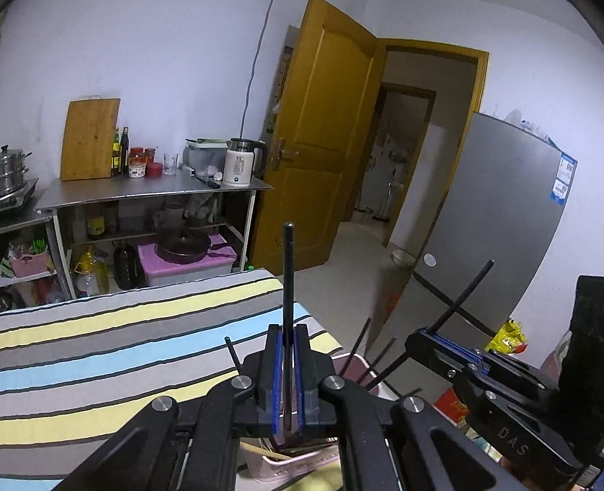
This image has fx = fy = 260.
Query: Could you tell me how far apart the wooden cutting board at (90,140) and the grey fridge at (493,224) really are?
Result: The distance is about 185.1 cm.
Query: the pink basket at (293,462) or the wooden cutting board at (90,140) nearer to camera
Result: the pink basket
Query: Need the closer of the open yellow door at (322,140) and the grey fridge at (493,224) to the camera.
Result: the grey fridge
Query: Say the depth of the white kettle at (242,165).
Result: The depth is 117.1 cm.
